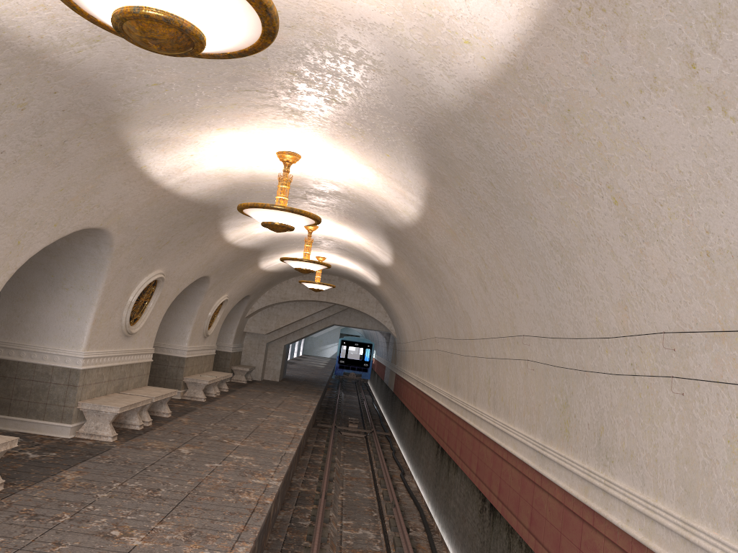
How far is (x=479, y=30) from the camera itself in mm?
3417

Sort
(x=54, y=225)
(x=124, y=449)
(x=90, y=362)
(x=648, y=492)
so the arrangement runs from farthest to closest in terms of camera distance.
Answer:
(x=90, y=362)
(x=124, y=449)
(x=54, y=225)
(x=648, y=492)

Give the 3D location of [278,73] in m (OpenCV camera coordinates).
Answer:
(-0.75, -1.69, 5.30)

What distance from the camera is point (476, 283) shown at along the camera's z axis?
742cm

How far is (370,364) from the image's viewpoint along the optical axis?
38385 mm

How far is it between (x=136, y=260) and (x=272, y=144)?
11.7ft

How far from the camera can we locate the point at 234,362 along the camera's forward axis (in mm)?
21935

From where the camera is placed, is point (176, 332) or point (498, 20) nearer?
point (498, 20)

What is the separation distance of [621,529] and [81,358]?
7.69 metres

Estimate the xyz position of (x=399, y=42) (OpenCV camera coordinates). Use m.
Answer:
(0.20, -1.50, 4.08)

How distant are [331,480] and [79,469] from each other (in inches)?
259

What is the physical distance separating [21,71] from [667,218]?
171 inches

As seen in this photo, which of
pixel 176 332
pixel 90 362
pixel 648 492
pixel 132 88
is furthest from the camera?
pixel 176 332

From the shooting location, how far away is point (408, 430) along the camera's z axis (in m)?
17.1

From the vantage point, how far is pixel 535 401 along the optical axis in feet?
19.7

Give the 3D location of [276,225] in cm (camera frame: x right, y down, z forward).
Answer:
(-107, -60, 741)

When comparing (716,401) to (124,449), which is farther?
(124,449)

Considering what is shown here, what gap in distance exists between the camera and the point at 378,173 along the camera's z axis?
286 inches

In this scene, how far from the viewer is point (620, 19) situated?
256 cm

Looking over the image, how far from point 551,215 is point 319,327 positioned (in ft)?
66.5

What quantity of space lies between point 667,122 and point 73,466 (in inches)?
290

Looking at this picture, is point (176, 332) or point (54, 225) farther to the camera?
point (176, 332)

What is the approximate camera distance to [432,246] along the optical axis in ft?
27.9
